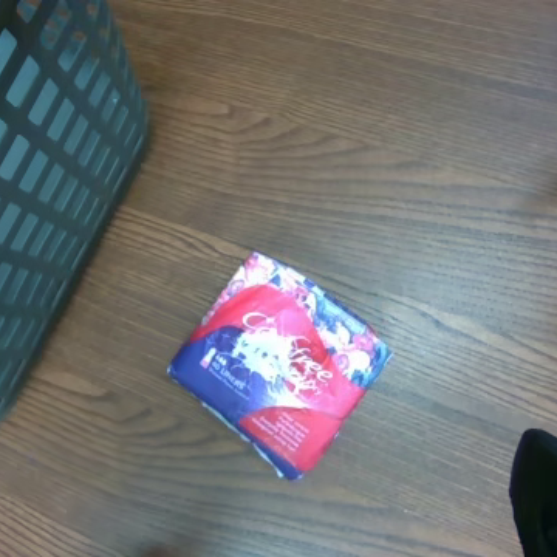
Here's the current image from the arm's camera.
Quick check: the snack bag seen at 279,362 wider than 0.19 m? Return a boolean.

false

From this vantage point, how far off is the snack bag seen at 279,362?

0.369 m

